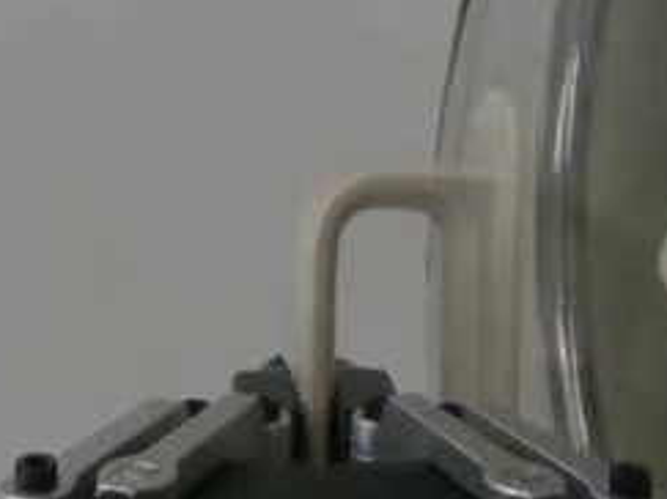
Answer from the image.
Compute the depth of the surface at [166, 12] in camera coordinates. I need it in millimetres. About 485 millimetres from the camera.
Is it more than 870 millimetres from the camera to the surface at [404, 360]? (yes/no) no
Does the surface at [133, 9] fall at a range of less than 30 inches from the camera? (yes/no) yes
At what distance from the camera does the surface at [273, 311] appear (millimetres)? Close to 503 millimetres.
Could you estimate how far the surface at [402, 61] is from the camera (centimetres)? 50.3 centimetres from the camera.
